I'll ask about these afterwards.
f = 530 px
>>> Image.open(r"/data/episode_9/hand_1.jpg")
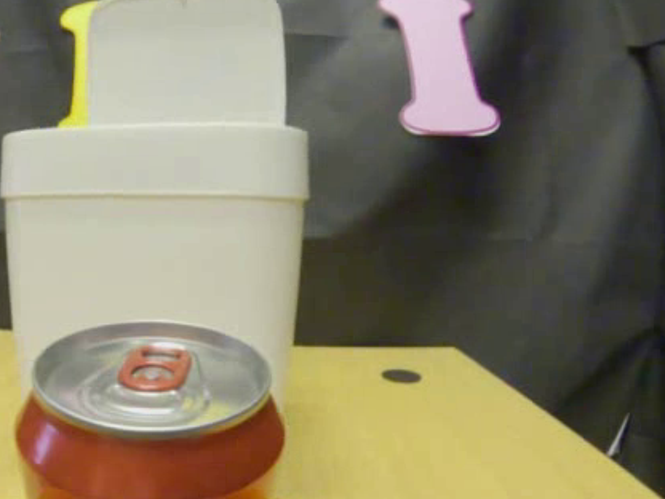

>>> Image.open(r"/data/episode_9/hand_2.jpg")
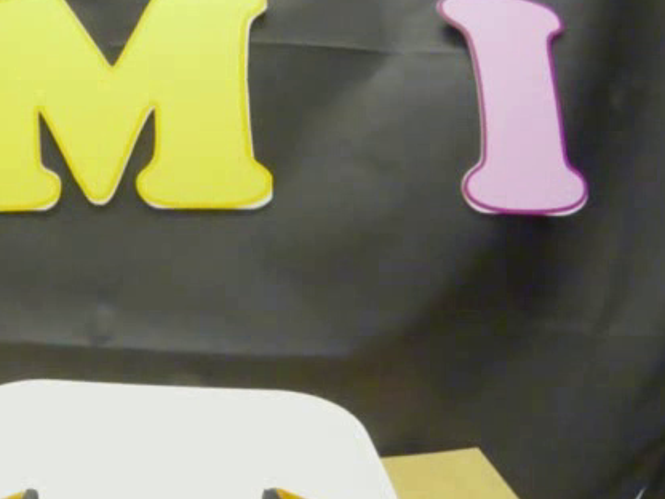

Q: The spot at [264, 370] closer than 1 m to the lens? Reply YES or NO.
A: YES
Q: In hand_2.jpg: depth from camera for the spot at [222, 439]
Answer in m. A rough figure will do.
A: 0.21 m
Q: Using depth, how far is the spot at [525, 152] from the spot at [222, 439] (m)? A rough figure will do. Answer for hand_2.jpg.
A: 0.49 m
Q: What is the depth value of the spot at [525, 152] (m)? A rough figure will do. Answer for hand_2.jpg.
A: 0.55 m
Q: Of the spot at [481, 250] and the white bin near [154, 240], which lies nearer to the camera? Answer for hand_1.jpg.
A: the white bin near [154, 240]
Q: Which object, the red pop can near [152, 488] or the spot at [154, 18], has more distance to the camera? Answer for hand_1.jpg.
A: the spot at [154, 18]
